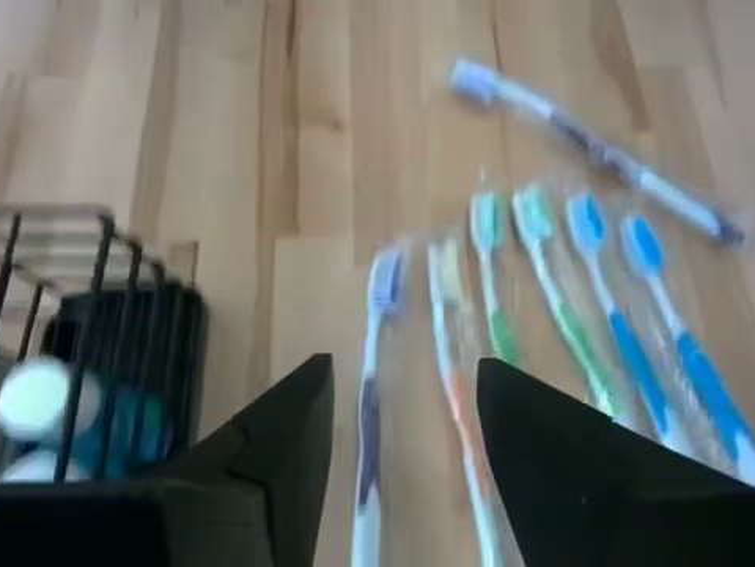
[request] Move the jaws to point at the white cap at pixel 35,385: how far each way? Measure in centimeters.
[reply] 11.3 cm to the left, 2.8 cm down
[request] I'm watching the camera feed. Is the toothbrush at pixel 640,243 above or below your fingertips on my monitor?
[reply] above
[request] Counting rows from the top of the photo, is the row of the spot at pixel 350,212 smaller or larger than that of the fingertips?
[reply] smaller
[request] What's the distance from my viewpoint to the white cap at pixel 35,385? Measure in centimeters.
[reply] about 16.0 cm
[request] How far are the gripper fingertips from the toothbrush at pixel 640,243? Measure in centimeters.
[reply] about 21.2 cm
